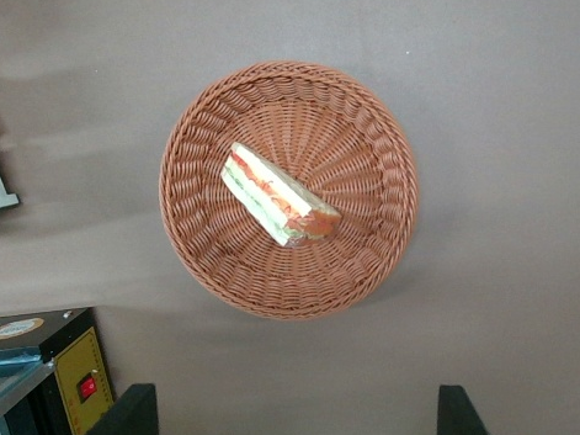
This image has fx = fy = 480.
- Quick check: width of the basket at (302, 115) (cm)?
- About 28.9 cm.
- In this picture, how far from the camera is the basket at (302, 115) (cm)?
- About 55.9 cm from the camera.
